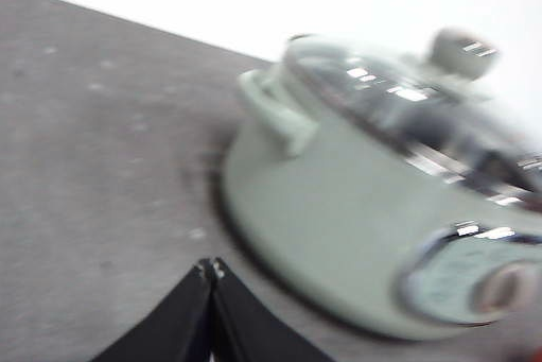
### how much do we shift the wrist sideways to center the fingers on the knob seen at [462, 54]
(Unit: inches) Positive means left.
-6.8

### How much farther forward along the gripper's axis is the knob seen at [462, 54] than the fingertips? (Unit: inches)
8.9

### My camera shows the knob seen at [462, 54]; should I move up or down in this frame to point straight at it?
up

